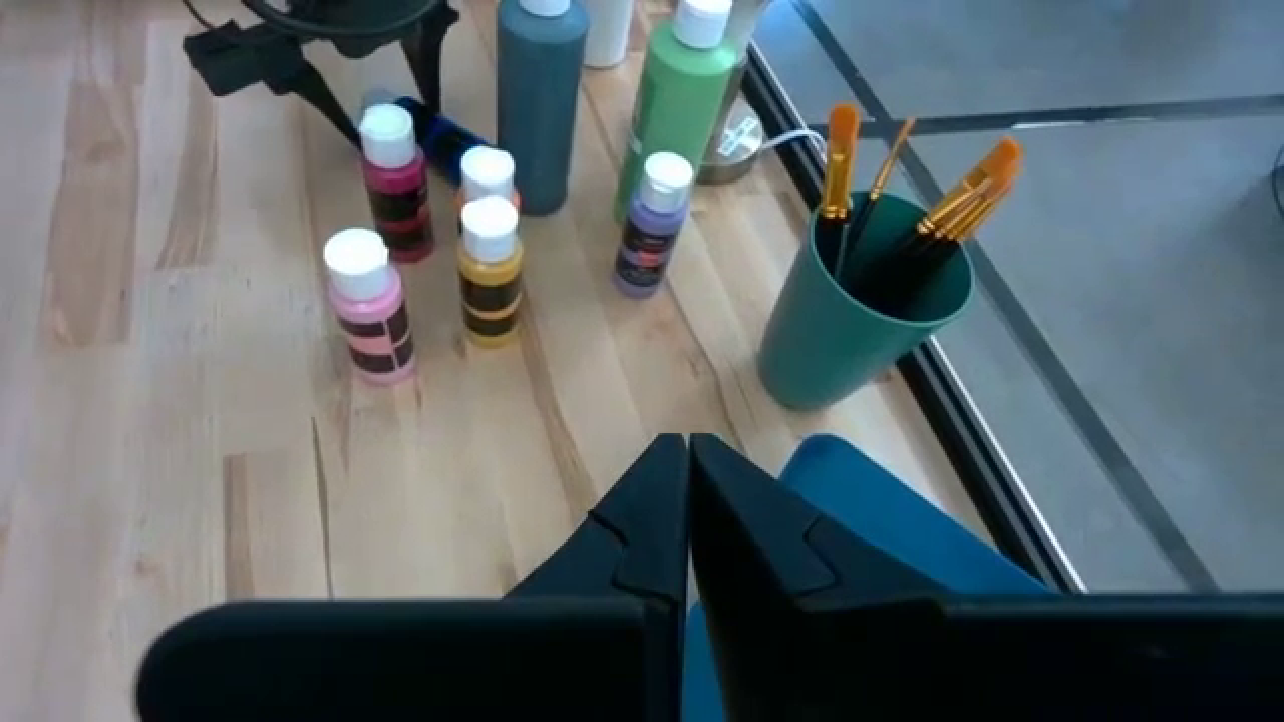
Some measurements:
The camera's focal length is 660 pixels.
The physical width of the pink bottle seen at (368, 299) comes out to thirty-one millimetres.
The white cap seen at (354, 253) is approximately twenty-six millimetres in width.
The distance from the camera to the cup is three hundred thirty-two millimetres.
